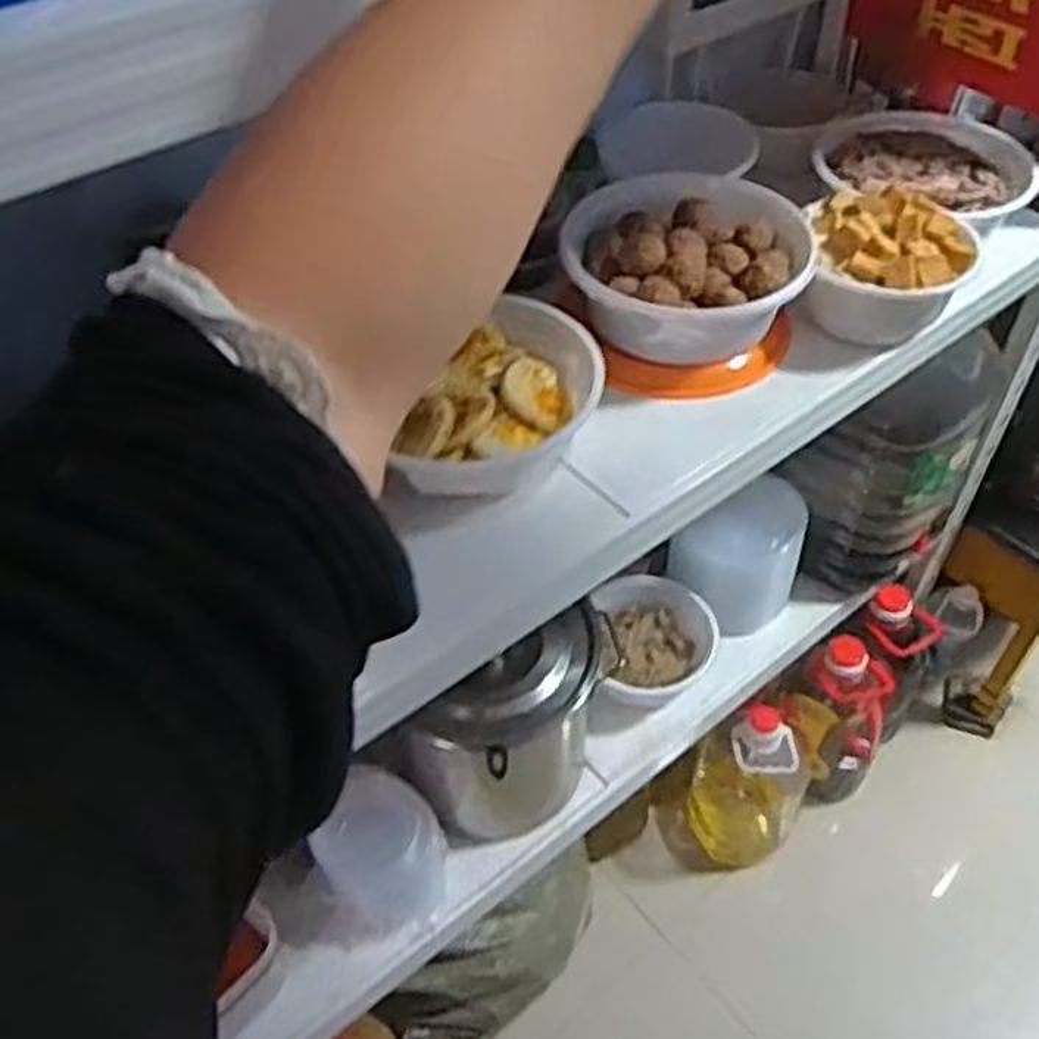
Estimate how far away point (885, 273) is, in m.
0.923
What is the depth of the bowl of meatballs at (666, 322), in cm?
96.8
